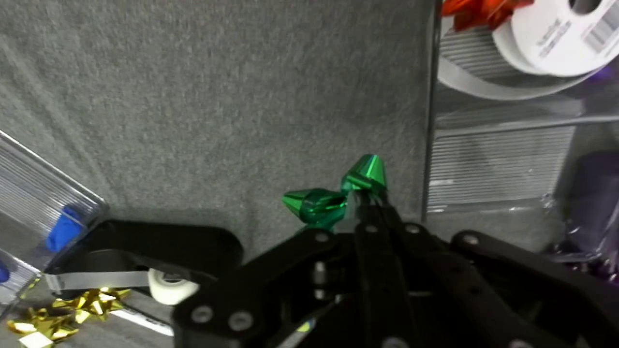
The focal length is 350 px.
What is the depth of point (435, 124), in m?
0.264
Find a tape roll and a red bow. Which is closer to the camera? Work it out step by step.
Tape roll: pixel (168, 291), depth ~ 29.8 cm
Red bow: pixel (478, 17), depth ~ 17.5 cm
Compare the depths: 17.5 < 29.8
Closer to the camera: red bow
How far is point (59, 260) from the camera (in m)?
0.294
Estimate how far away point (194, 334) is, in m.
0.079
